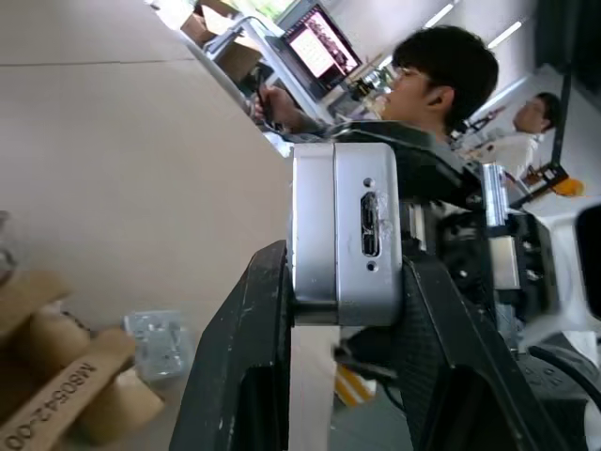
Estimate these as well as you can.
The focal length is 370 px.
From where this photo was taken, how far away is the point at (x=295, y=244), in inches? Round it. Roughly 3 inches.
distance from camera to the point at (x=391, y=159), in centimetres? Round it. Roughly 9 centimetres.
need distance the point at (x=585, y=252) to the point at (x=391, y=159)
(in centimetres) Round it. Roughly 10 centimetres.
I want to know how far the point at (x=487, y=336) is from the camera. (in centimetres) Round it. Roughly 6 centimetres.
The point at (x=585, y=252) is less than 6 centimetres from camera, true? No.
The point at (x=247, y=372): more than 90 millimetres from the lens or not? No.
